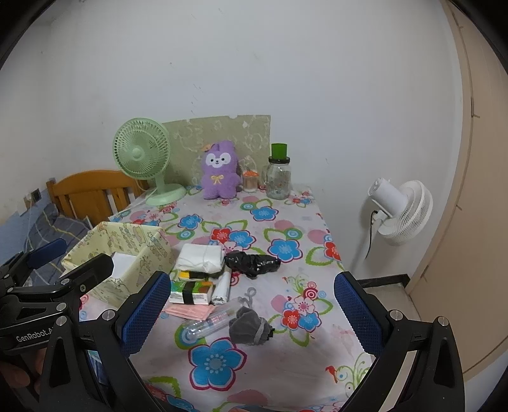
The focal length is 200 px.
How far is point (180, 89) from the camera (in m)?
0.609
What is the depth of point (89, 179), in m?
0.778
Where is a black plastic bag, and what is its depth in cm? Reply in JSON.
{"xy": [251, 265], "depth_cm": 36.7}
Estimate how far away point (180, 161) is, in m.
0.764
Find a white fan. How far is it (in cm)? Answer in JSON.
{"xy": [406, 206], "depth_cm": 56.9}
